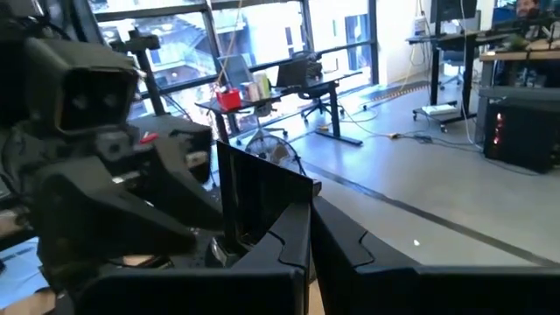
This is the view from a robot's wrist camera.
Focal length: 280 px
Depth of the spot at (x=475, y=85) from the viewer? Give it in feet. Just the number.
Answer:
10.2
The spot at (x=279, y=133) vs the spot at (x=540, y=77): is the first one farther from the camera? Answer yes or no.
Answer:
yes
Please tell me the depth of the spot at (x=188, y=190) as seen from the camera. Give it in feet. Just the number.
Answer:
0.5
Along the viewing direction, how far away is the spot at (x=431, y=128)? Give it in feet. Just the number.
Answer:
10.6
